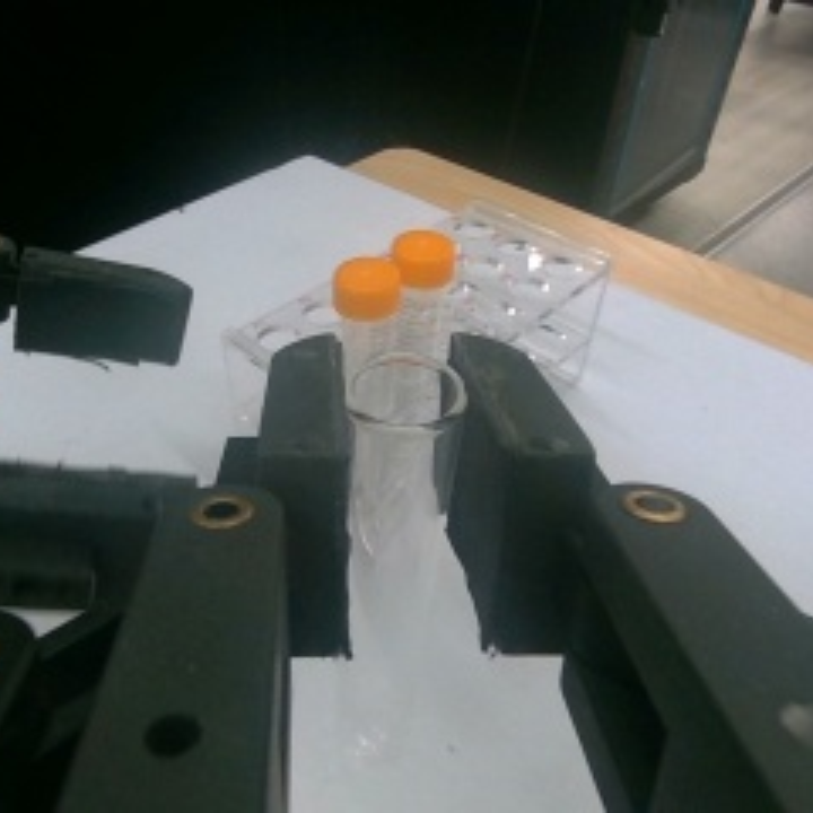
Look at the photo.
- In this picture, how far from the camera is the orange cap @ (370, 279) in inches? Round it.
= 9
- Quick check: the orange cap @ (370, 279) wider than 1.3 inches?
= no
